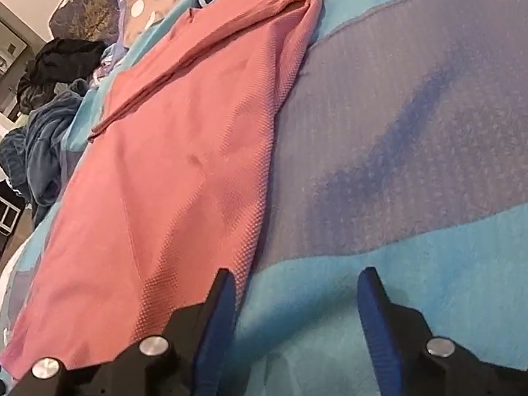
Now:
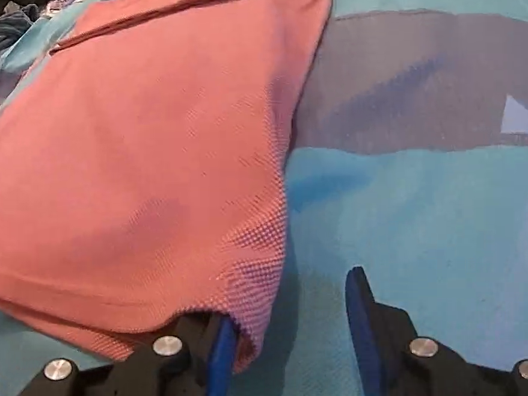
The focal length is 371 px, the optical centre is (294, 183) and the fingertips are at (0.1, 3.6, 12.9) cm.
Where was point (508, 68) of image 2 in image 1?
out of view
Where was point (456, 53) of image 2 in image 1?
[474, 41]
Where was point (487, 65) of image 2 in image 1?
[518, 50]
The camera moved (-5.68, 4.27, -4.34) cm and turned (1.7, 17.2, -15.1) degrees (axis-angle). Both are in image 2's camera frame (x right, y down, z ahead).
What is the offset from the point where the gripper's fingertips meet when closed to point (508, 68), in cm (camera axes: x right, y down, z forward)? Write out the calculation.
Match in image 1: out of view, so can't triangulate
Depth ≈ 20.6 cm
Right of the camera ≈ 14.1 cm
Down from the camera ≈ -7.5 cm
From the fingertips = (right, down, depth) − fingertips = (14.1, -7.5, 20.6) − (0.1, 3.6, 12.9) = (14.0, -11.1, 7.7) cm
Between the fingers? no
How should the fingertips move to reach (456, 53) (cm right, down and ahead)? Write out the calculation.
Match in image 1: (474, 41)
Lens distortion: large, but it has little effect on this depth
With the camera's turn undone = (474, 41) rotated by (-1.7, -17.2, 15.1) degrees = (376, 99)
Shift in x = 376 − 456 = -80 px
Pixels from centre = 376 − 294 = 82 px
Depth = (focal length × move right − pixels from centre × move ahead) / shift = (371 × (-5.68) − 82 × (-4.34)) / (-80) = (-2107.28 − (-355.88)) / (-80) = -1751.4 / (-80) = 21.9 cm
Right of the camera ≈ 10.8 cm
Down from the camera ≈ -8.6 cm
From the fingertips = (right, down, depth) − fingertips = (10.8, -8.6, 21.9) − (0.1, 3.6, 12.9) = (10.7, -12.2, 9.0) cm
Between the fingers? no
